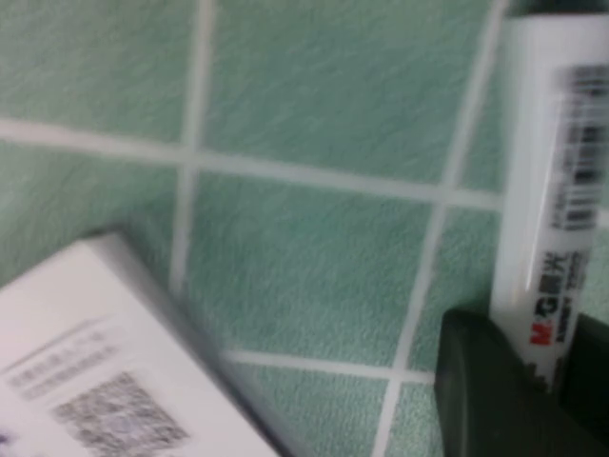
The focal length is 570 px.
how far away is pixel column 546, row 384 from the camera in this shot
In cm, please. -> About 10.6 cm
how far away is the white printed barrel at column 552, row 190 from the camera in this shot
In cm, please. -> About 9.2 cm
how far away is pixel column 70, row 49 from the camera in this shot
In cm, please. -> About 8.9 cm
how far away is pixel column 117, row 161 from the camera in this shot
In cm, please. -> About 9.5 cm
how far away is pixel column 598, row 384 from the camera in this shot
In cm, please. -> About 10.0 cm
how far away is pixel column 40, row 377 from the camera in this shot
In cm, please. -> About 10.6 cm
